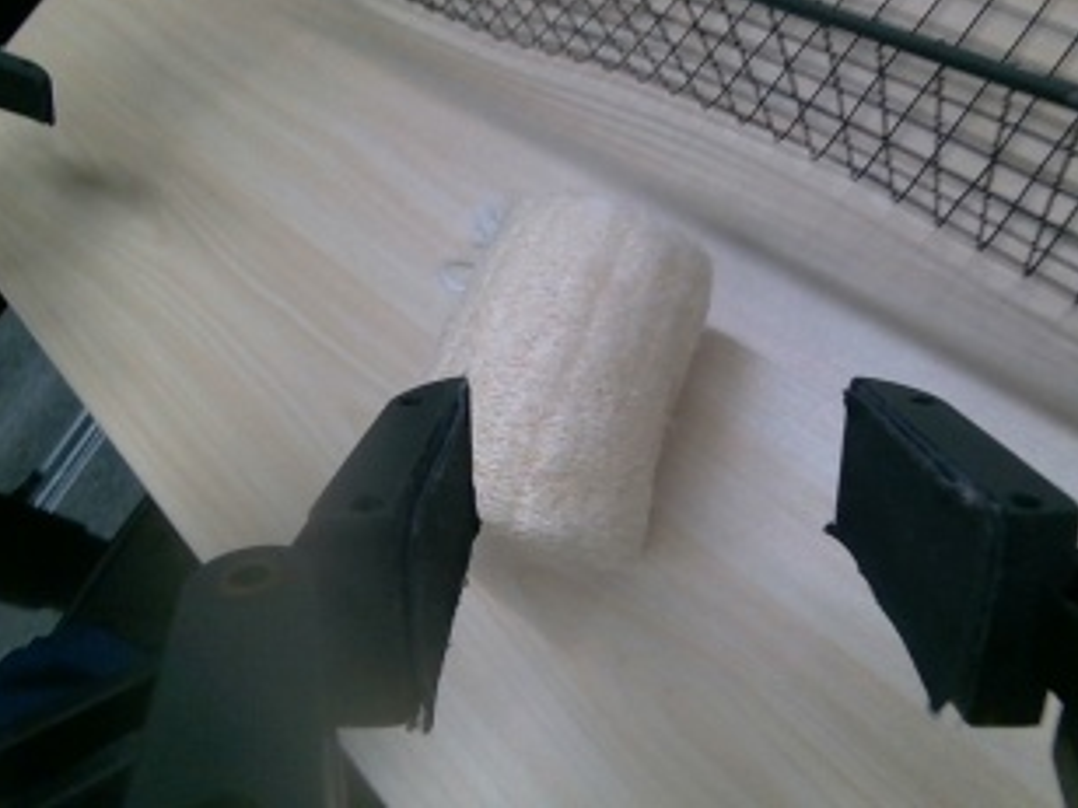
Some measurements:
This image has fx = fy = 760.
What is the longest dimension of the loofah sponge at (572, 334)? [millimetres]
80 mm.

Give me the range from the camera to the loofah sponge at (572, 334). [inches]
6.5 in.

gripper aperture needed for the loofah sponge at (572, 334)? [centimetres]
5.3 cm.

